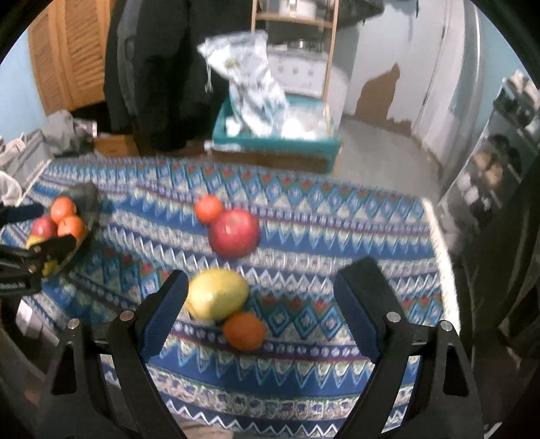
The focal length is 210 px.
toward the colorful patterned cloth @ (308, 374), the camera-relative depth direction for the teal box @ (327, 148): closer
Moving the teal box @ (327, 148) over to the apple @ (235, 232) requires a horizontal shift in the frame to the left.
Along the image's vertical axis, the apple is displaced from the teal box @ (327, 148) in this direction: down.
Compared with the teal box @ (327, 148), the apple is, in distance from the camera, closer.
